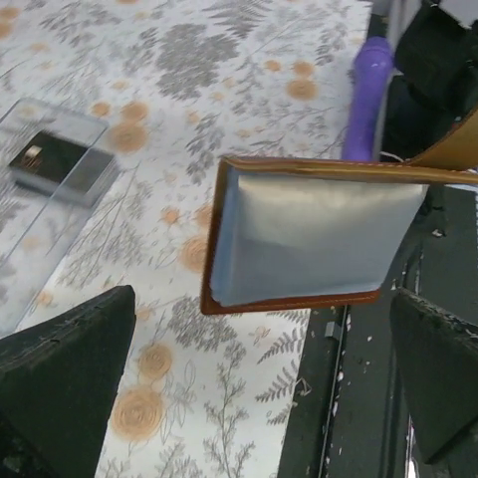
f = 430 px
how much distance between gripper fingers and the credit cards @ 60,164
(in millimetres) A rough figure will do.
Answer: 342 mm
